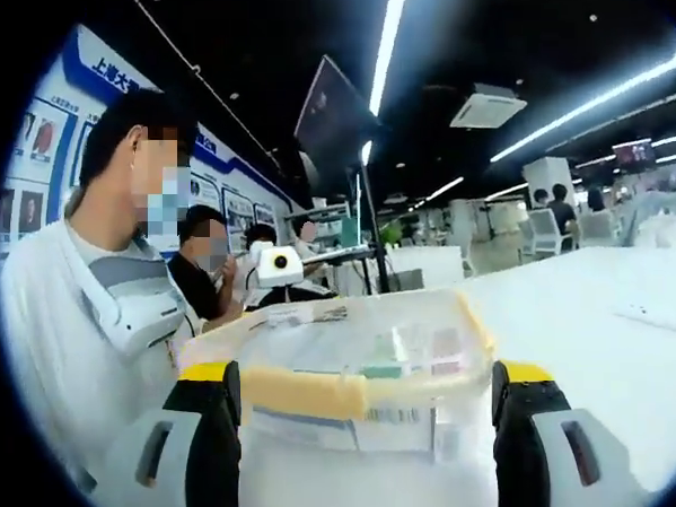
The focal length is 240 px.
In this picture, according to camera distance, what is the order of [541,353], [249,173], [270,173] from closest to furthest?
[541,353] → [249,173] → [270,173]

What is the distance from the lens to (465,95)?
7.452 ft

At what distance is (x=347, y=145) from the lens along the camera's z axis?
0.893 m

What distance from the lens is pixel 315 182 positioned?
58.64 inches

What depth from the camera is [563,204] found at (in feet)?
5.757

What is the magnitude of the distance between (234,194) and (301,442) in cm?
322.2

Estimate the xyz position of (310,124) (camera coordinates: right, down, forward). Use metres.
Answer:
(-0.137, -0.593, 0.990)

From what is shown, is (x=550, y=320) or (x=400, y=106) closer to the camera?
(x=550, y=320)

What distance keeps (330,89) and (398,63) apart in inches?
79.10

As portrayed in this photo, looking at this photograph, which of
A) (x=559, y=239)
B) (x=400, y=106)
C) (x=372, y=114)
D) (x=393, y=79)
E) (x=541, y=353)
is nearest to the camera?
(x=541, y=353)

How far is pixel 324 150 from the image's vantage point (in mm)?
1055

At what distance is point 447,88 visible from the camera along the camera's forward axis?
2.305 m

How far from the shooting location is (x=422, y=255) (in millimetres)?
1957

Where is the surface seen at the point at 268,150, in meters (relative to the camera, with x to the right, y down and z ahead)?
(-1.196, -1.702, 3.621)

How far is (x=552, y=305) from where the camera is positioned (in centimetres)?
26.8

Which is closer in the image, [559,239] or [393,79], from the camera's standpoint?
[559,239]

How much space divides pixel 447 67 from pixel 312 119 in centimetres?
223.7

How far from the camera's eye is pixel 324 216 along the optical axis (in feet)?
16.167

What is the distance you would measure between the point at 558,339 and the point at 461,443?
0.190 meters

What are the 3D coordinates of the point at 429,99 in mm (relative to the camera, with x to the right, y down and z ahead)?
(1174, -2099, 2583)

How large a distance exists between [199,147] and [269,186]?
2.291m

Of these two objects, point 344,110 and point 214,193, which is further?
point 214,193

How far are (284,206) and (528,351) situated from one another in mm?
5476
